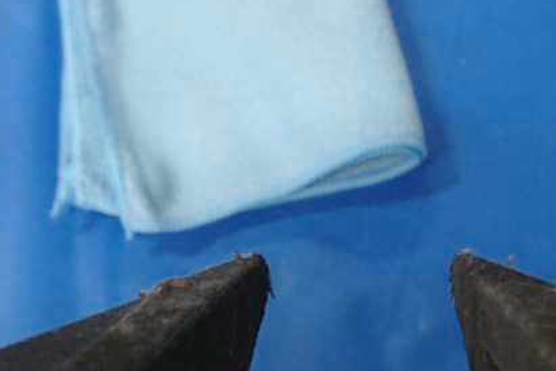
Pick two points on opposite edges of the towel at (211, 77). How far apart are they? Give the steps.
Real size ≈ 14.8 cm
Endpoints: (62, 98), (401, 51)
Size in the image = sqrt((401 - 62)^2 + (98 - 51)^2) = 342 px
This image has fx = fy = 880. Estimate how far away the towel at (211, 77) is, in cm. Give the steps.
Distance = focal length * real size / size in the image = 880 * 14.8 / 342 = 38.1 cm
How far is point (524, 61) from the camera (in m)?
0.385
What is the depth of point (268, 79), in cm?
37.3
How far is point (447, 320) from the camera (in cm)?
32.8
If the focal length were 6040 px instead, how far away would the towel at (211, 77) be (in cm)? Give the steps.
Distance = focal length * real size / size in the image = 6040 * 14.8 / 342 = 261.4 cm
